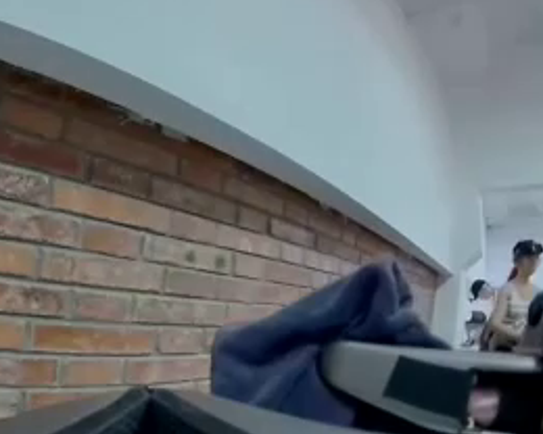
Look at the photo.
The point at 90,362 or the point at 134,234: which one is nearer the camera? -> The point at 90,362, by the look of it.
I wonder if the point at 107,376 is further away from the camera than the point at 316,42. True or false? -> false
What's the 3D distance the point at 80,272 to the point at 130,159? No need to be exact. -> Looks like 227 mm.
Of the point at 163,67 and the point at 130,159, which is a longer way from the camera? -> The more distant is the point at 130,159.
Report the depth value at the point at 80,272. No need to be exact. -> Close to 435 mm.
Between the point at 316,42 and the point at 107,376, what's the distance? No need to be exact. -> My estimate is 986 mm.
